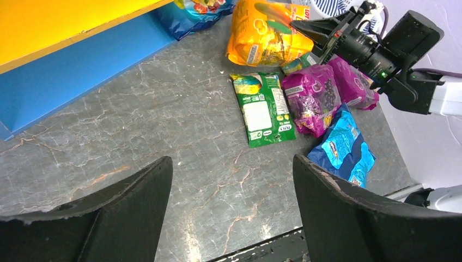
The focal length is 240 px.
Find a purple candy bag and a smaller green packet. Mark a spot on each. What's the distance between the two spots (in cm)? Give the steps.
Purple candy bag: at (308, 84), depth ≈ 51.9 cm
Smaller green packet: at (268, 121), depth ≈ 50.5 cm
Difference in the image plane ≈ 12.1 cm
Depth difference = 51.9 − 50.5 = 1.4 cm
Total distance = √(difference in the image plane² + depth difference²) = √(12.1² + 1.4²) = 12.2 cm
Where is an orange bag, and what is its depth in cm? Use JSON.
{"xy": [265, 43], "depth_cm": 43.2}
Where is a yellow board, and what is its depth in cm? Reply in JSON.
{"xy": [43, 24], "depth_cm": 23.7}
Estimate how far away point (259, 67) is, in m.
0.574
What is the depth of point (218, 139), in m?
0.453
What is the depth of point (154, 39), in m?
0.451
